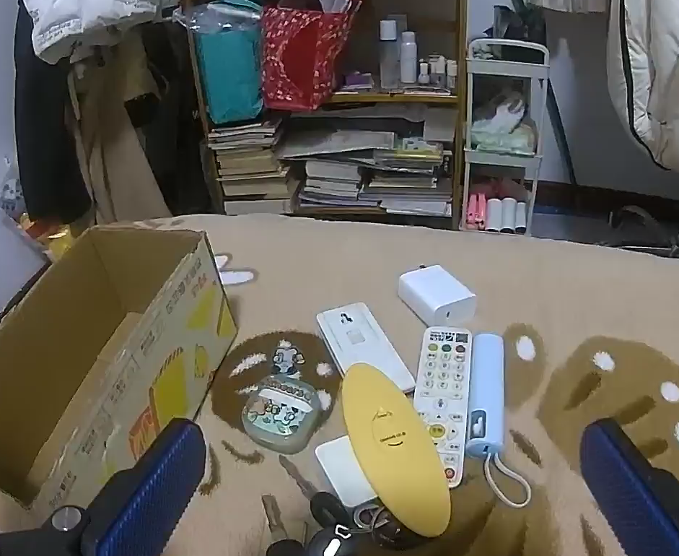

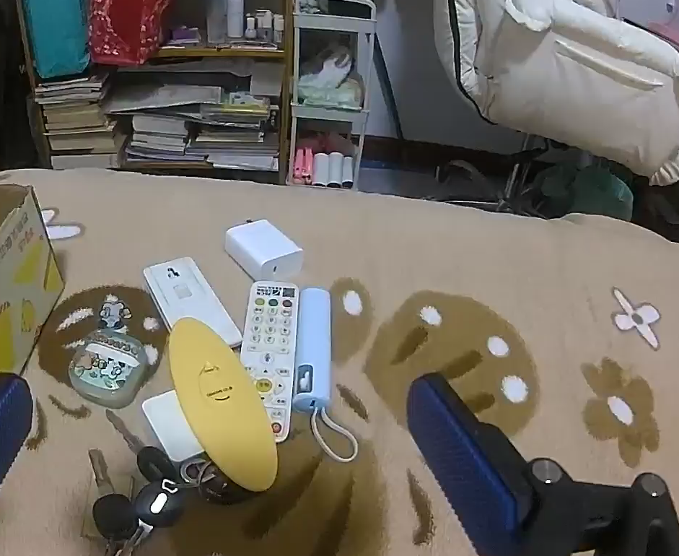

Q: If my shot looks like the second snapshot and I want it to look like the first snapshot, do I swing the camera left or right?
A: left
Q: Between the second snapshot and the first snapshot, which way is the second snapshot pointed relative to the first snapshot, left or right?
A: right
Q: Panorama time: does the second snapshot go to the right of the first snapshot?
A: yes
